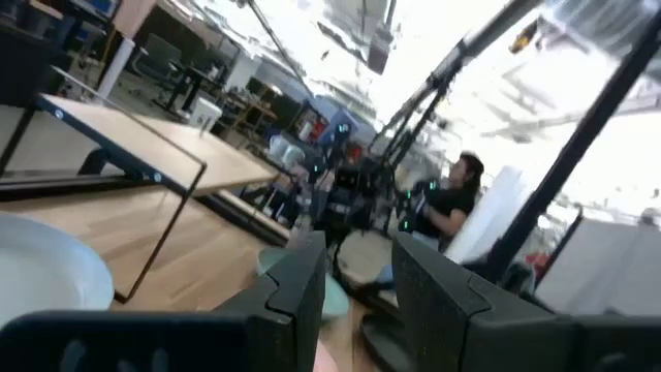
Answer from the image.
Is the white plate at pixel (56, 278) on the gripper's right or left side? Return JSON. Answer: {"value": "left"}
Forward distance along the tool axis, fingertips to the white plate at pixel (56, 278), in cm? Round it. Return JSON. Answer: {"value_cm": 19}
